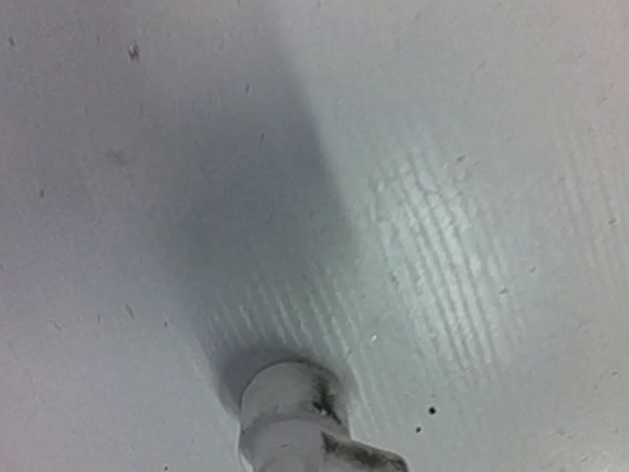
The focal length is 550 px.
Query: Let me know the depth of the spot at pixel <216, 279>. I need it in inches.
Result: Roughly 7.1 in
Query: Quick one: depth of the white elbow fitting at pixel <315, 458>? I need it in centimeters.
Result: Roughly 14.6 cm
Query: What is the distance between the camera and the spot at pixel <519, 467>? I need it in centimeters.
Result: Roughly 21.0 cm
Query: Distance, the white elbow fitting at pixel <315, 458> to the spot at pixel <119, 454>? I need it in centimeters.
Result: Roughly 9.8 cm
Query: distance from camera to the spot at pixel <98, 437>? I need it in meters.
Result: Roughly 0.196 m
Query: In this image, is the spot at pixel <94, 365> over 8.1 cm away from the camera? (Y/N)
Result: Y
